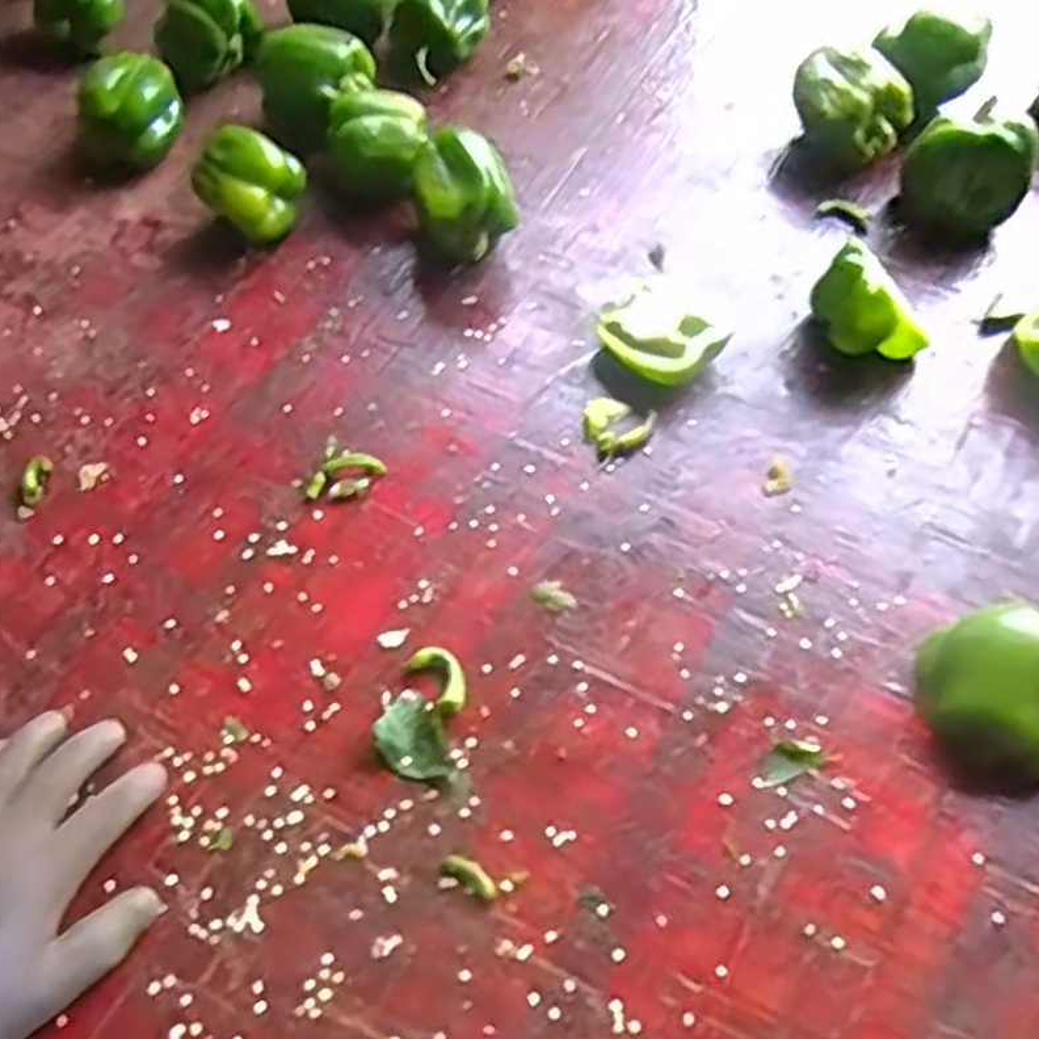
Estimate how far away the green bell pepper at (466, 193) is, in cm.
67.2
